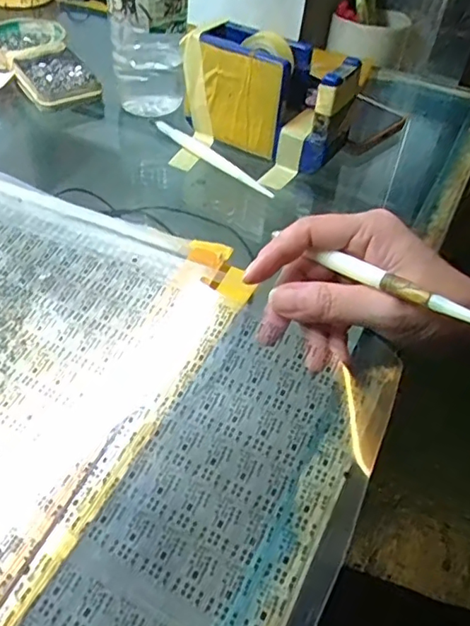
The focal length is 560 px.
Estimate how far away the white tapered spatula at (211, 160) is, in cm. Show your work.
Edges: (156, 121), (271, 197)
Real size ≈ 11.1 cm
Apparent size = √((271 - 156)² + (197 - 121)²) = 138 px
Distance = focal length · real size / apparent size = 560 · 11.1 / 138 = 45.0 cm
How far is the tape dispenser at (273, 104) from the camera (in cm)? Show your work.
Edges: (180, 44), (357, 97)
Real size ≈ 14.6 cm
Apparent size = √((357 - 180)² + (97 - 44)²) = 185 px
Distance = focal length · real size / apparent size = 560 · 14.6 / 185 = 44.2 cm
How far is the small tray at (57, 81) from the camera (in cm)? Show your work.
Edges: (20, 88), (90, 70)
Real size ≈ 6.9 cm
Apparent size = √((90 - 20)² + (88 - 70)²) = 72 px
Distance = focal length · real size / apparent size = 560 · 6.9 / 72 = 53.7 cm
